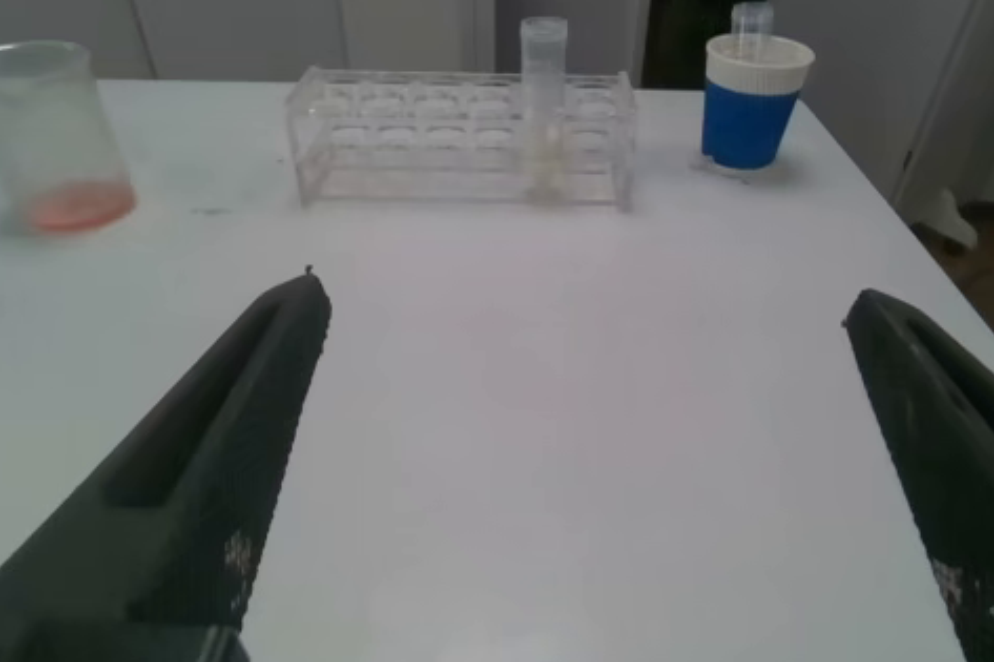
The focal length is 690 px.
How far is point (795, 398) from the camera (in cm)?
34.9
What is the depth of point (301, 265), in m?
0.43
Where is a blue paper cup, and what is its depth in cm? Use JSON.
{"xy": [753, 87], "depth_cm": 48.8}
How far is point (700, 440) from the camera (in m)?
0.33
